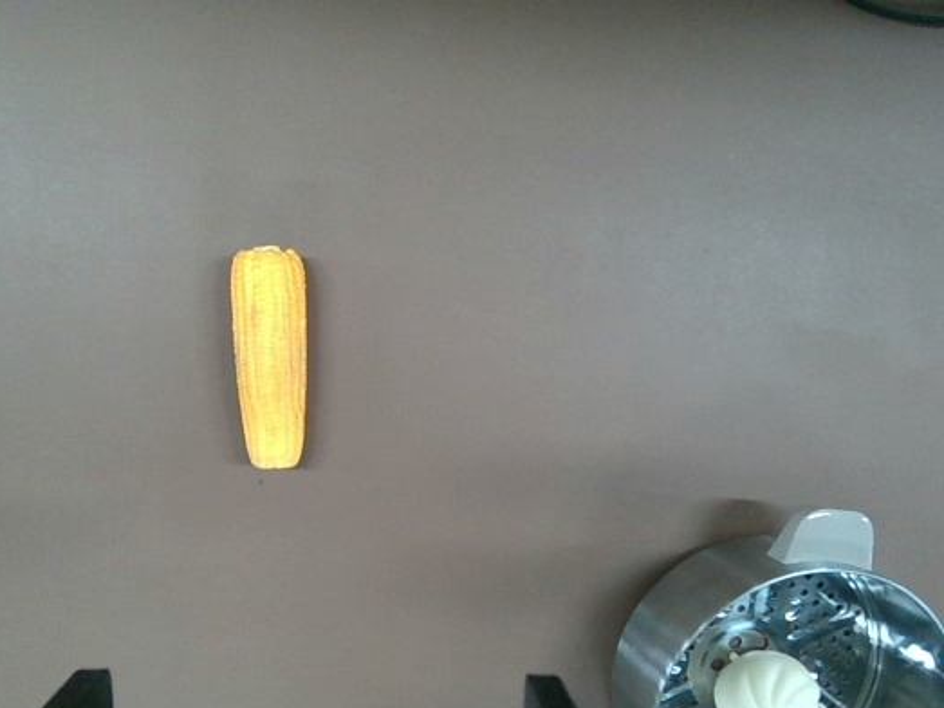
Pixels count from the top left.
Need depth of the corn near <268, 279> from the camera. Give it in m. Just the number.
0.462
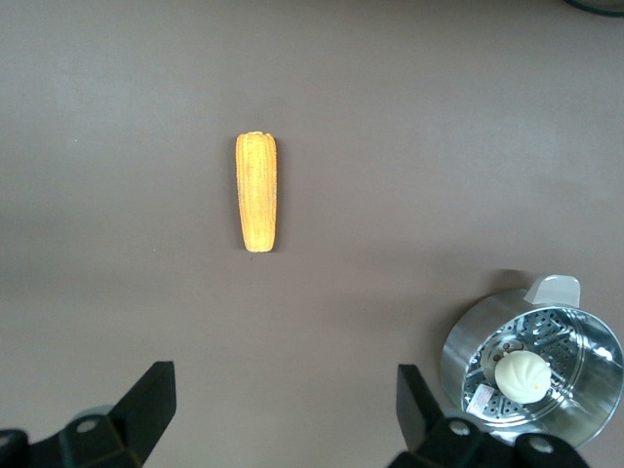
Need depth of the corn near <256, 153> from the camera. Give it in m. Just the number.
0.461
